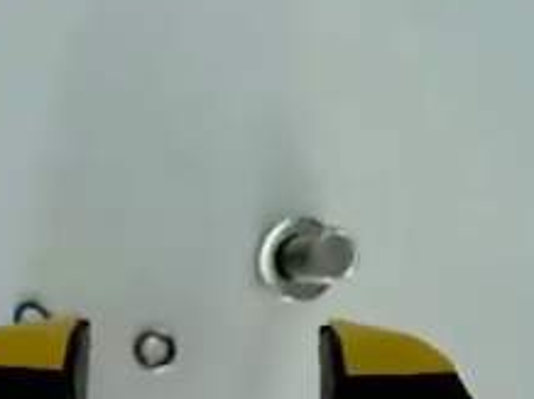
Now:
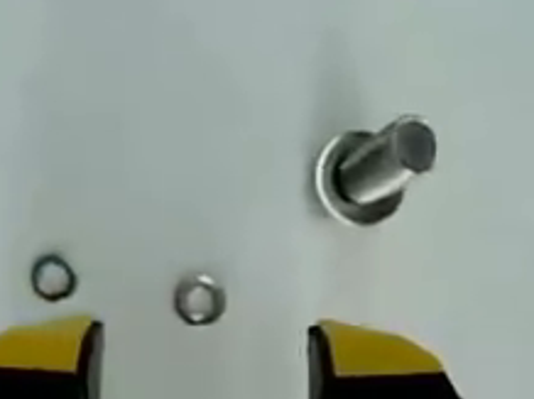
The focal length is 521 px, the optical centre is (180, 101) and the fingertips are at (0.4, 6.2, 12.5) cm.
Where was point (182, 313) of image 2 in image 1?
[140, 356]
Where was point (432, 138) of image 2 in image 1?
[351, 248]
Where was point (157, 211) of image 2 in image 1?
[123, 268]
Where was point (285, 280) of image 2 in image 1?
[230, 339]
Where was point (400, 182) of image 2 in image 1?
[324, 280]
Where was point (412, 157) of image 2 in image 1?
[333, 264]
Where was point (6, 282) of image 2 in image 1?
out of view
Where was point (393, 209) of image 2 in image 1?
[323, 291]
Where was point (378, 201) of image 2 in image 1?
[311, 284]
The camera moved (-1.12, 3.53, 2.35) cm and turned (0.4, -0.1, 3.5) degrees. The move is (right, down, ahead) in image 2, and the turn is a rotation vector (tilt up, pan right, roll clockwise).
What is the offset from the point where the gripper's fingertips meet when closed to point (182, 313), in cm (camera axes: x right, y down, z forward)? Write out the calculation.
Match in image 1: (140, 356)
Lens distortion: too large to triangulate
Depth by eye ≈ 18.3 cm
Right of the camera ≈ 0.1 cm
Down from the camera ≈ 7.9 cm
From the fingertips = (right, down, depth) - fingertips = (0.1, 7.9, 18.3) - (0.4, 6.2, 12.5) = (-0.3, 1.7, 5.8) cm
Is that point where the fingertips would close? no
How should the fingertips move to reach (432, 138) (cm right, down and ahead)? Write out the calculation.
Match in image 1: (351, 248)
Lens distortion: too large to triangulate
Depth by eye ≈ 13.6 cm
Right of the camera ≈ 7.2 cm
Down from the camera ≈ 1.1 cm
From the fingertips = (right, down, depth) - fingertips = (7.2, 1.1, 13.6) - (0.4, 6.2, 12.5) = (6.8, -5.1, 1.1) cm
Is that point where the fingertips would close? no
